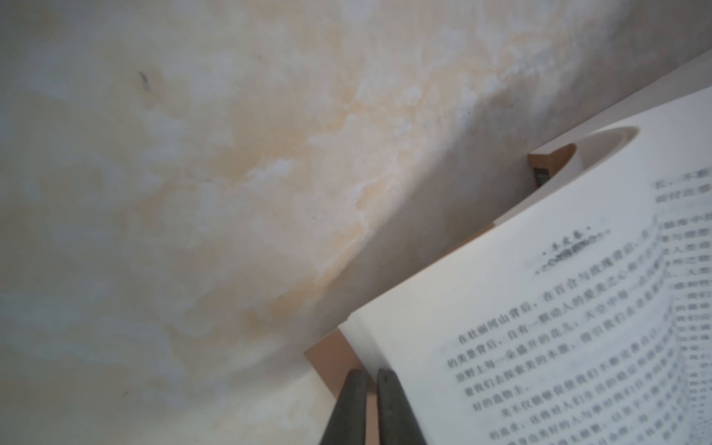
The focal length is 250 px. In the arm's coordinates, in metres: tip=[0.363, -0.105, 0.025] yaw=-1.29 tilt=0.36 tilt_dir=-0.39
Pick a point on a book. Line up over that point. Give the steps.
Book: pixel (545, 339)
Spot straight below the gripper: (358, 366)
Error right in the image ≈ 0.059 m
Error up in the image ≈ 0.016 m
Image right, in the arm's axes = (cos(yaw), sin(yaw)) = (cos(-1.29), sin(-1.29)) = (0.277, -0.961)
Image up, in the arm's axes = (-sin(yaw), cos(yaw)) = (0.961, 0.277)
Move = error right × image right + error up × image up = 0.059 × (0.277, -0.961) + 0.016 × (0.961, 0.277) = (0.032, -0.052) m
Target = tip + move = (0.363, -0.105) + (0.032, -0.052) = (0.395, -0.157) m
Length of the move = √(0.032² + (-0.052)²) = 0.061 m
Lined up before moving (within 0.02 m)? 0.061 ≥ 0.02, so no
